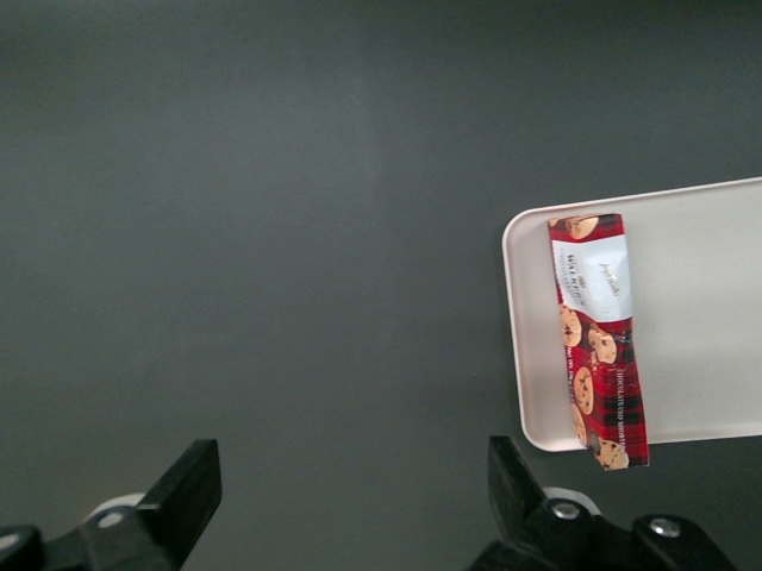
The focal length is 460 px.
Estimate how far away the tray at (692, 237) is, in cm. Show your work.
True size ≈ 26.1 cm
Edges: (630, 196), (650, 441)
Size in the image = √((650 - 630)² + (441 - 196)²) = 246 px
Distance from the camera = focal length × true size / size in the image = 460 × 26.1 / 246 = 48.8 cm
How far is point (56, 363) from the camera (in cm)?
56.2
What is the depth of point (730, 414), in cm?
48.0
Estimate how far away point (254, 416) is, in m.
0.542
